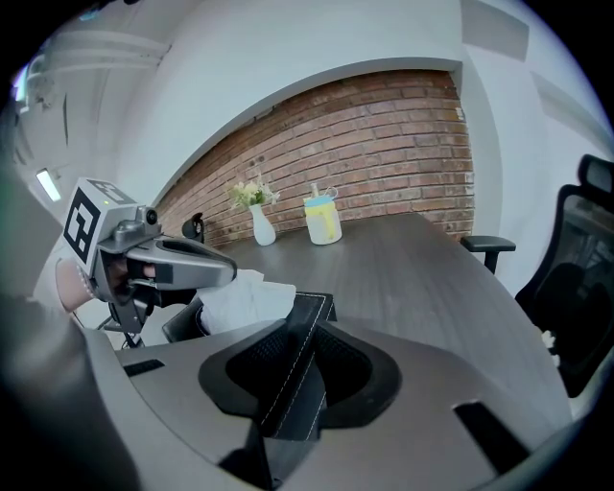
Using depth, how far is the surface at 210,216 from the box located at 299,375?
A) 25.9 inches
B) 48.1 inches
B
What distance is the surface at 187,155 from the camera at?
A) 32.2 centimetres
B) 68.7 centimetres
B
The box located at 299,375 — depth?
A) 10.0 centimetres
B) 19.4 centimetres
A
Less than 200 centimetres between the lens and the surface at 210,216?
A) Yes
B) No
A
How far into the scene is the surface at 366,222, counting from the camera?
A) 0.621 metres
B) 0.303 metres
A
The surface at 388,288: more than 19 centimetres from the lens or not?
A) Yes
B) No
A
